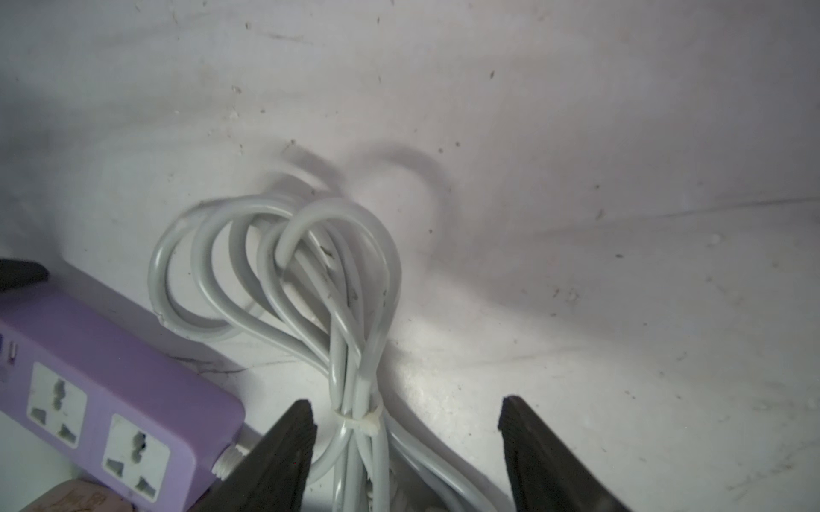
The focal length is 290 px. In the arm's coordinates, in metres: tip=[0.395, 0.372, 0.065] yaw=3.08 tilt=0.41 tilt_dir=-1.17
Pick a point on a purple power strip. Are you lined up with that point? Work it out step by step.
Purple power strip: at (143, 423)
Spot straight below the gripper: (425, 357)
Error right in the picture ≈ -0.130 m
Error up in the picture ≈ -0.030 m
Picture right, in the arm's axes = (cos(yaw), sin(yaw)) = (cos(3.08), sin(3.08)) = (-0.998, 0.062)
Picture up, in the arm's axes = (-sin(yaw), cos(yaw)) = (-0.062, -0.998)
Move = error right * picture right + error up * picture up = -0.130 * (-0.998, 0.062) + (-0.030) * (-0.062, -0.998) = (0.132, 0.022) m
Target = tip + move = (0.395, 0.372) + (0.132, 0.022) = (0.527, 0.394) m
Length of the move = sqrt(0.132^2 + 0.022^2) = 0.134 m
Lined up (within 0.02 m)? 0.134 >= 0.02, so no
